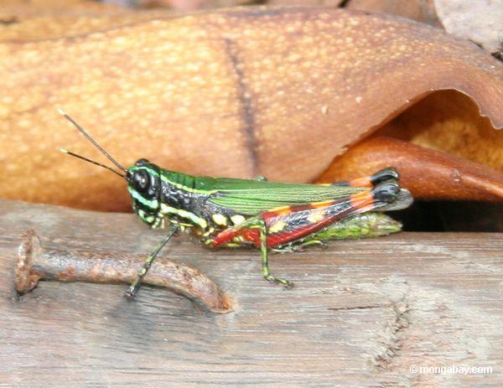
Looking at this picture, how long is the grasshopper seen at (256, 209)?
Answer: 4.4 centimetres
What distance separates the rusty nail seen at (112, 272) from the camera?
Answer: 11.4 centimetres
